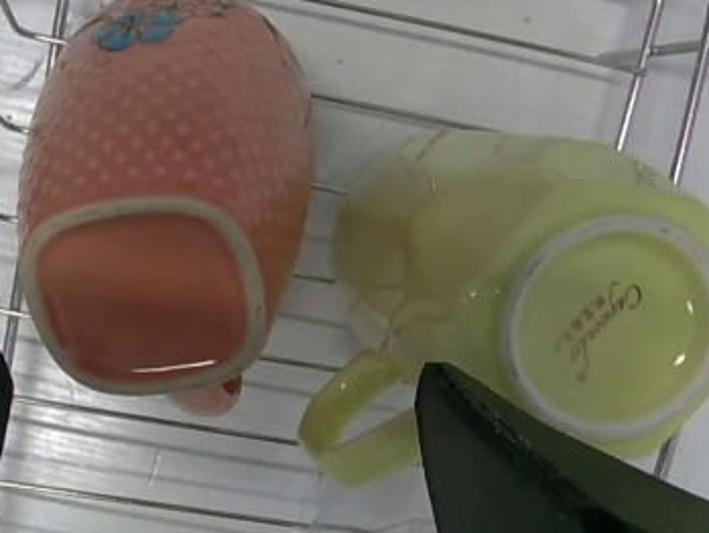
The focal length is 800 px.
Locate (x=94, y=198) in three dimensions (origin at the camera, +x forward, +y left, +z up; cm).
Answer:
(15.0, 5.1, 1.3)

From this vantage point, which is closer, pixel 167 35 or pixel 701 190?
pixel 167 35

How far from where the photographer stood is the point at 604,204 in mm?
166

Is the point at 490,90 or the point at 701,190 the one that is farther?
the point at 701,190

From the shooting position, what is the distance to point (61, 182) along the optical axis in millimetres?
154

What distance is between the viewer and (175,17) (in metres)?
0.201

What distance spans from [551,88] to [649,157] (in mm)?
46

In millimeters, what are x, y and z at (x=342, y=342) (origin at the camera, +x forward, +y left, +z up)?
(303, 5, -29)

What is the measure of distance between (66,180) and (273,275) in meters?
0.047

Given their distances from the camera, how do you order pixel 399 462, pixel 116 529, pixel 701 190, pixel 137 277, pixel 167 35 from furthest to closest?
pixel 701 190 > pixel 116 529 > pixel 399 462 > pixel 167 35 > pixel 137 277

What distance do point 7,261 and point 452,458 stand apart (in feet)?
0.679

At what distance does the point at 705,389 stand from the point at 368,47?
0.168 metres

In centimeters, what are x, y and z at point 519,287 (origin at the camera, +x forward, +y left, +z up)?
(16.5, -3.2, -0.4)

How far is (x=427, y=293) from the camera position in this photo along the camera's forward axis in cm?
18.1

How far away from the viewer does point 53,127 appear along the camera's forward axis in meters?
0.168

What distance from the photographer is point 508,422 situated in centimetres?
11.3

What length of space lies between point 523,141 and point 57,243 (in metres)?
0.115

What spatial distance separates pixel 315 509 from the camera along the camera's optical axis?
0.312 meters

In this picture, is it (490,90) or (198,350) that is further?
(490,90)

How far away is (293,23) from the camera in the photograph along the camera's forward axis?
28.4cm

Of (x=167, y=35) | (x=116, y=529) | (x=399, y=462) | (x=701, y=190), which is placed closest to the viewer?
(x=167, y=35)

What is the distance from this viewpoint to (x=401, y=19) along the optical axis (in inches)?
11.44
